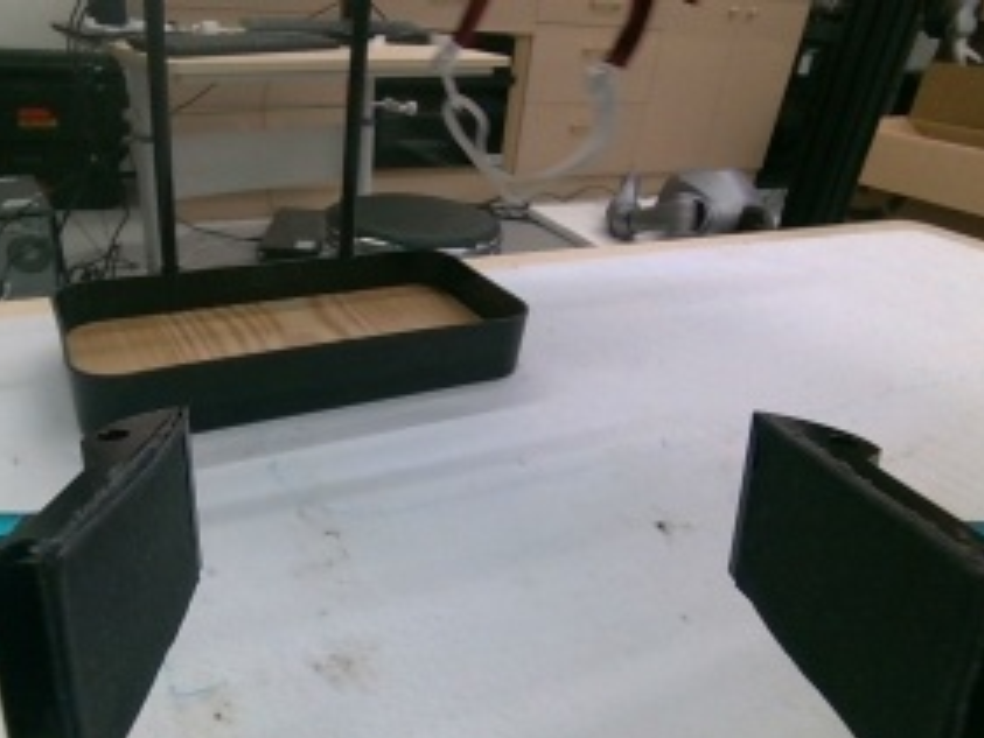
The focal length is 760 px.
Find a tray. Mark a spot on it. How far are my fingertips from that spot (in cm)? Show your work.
Where the fingertips would meet: at (461, 463), depth ≈ 11.2 cm
Tray: at (281, 375), depth ≈ 30.6 cm
Ahead = object depth - fingertip depth = 30.6 - 11.2 = 19.4 cm
Right of the fingertips ≈ -5.4 cm
Down from the fingertips ≈ -2.4 cm
Straight-line distance = √(ahead² + right² + down²) = √(19.4² + (-5.4)² + (-2.4)²) = 20.3 cm
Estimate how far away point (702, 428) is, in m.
0.340
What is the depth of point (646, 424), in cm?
33.8
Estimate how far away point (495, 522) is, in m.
0.269
